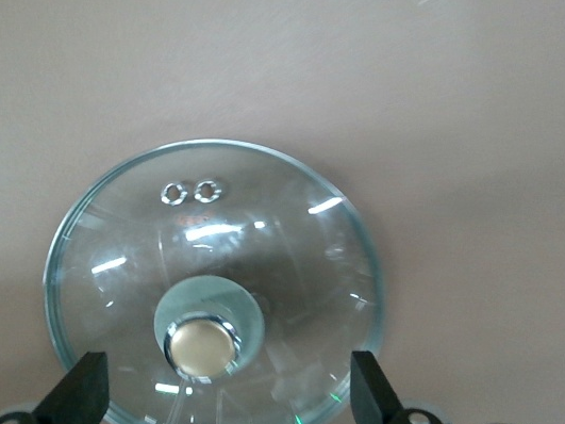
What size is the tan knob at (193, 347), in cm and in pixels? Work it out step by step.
True size ≈ 4.3 cm
Edge pixels: (164, 345), (237, 352)
Apparent size = sqrt((237 - 164)^2 + (352 - 345)^2) = 73 px
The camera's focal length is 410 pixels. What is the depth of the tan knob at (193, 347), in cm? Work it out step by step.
Depth = focal length * true size / apparent size = 410 * 4.3 / 73 = 24.2 cm
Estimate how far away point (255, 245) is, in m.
0.282
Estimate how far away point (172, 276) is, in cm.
28.7
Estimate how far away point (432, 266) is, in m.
0.286
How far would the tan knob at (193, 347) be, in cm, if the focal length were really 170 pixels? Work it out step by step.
Depth = focal length * true size / apparent size = 170 * 4.3 / 73 = 10.0 cm
